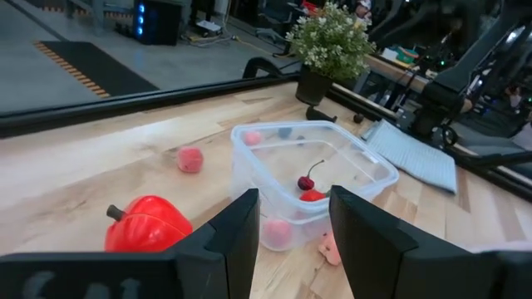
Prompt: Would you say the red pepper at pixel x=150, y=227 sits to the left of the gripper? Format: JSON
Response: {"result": true}

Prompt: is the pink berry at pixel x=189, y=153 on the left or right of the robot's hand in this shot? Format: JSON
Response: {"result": "left"}

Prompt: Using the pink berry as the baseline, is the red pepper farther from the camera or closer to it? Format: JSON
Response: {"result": "closer"}

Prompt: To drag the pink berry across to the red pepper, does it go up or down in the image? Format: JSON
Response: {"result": "down"}

